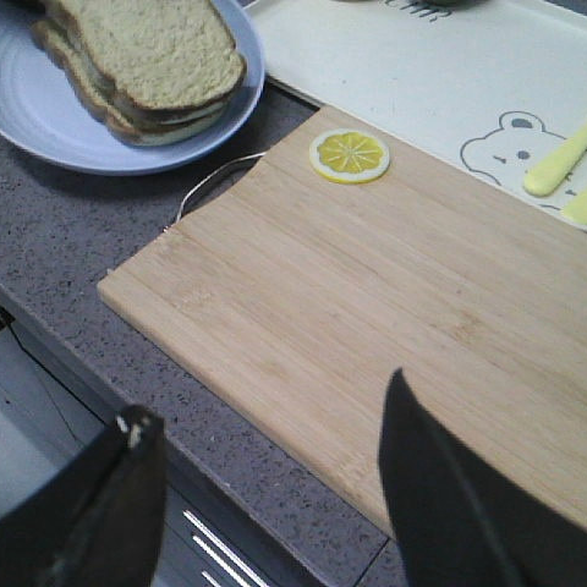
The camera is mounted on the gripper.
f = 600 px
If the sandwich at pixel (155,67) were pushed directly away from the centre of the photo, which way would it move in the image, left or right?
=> left
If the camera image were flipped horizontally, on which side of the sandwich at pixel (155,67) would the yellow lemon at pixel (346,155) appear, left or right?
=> left
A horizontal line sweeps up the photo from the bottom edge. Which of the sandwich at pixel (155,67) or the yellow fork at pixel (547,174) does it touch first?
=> the yellow fork
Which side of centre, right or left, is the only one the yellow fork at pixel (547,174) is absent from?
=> left
